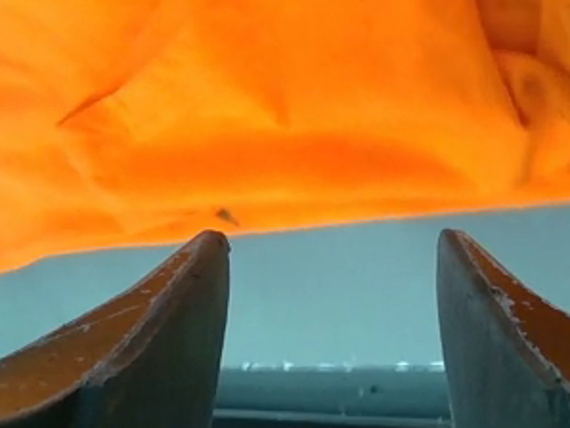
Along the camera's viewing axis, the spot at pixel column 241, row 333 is 13.1 inches out.
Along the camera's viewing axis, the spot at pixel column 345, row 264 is 10.8 inches out.
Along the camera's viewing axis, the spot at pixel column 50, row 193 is 13.5 inches out.
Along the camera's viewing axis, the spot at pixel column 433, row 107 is 7.2 inches out.
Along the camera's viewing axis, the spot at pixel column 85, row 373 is 3.3 inches out.
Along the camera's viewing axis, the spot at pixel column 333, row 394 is 13.4 inches out.
